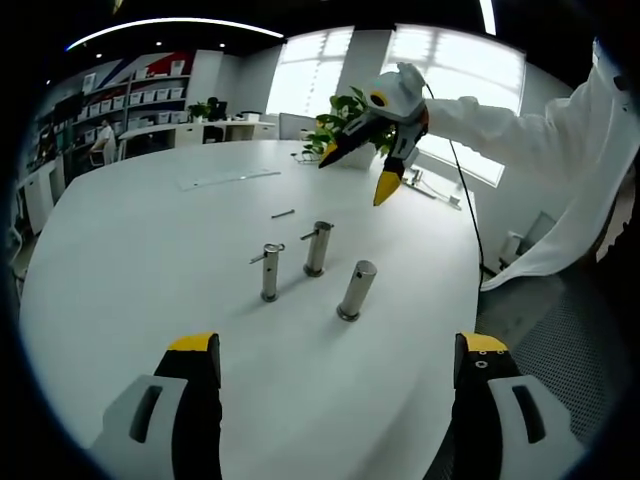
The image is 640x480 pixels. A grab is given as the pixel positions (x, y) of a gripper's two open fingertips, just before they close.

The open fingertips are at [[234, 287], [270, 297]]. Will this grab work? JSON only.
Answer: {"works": false, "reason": "slips"}

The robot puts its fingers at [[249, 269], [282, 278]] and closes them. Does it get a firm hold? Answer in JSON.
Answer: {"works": true}

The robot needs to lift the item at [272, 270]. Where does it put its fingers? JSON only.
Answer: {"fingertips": [[260, 263], [276, 285]]}

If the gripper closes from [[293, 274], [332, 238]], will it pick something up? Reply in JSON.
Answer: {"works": true}

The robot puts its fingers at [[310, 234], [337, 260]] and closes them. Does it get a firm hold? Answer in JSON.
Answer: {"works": true}

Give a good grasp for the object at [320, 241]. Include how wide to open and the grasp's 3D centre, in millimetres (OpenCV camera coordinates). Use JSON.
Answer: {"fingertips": [[302, 234], [338, 261]], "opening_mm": 61, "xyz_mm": [-16, 4, 247]}

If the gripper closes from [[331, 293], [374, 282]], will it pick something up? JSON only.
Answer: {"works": true}

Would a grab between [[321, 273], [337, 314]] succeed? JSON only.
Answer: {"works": false, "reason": "misses"}

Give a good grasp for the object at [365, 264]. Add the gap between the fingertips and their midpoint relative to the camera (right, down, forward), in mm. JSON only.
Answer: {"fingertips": [[337, 282], [376, 299]], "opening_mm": 41, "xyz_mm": [23, 45, 199]}

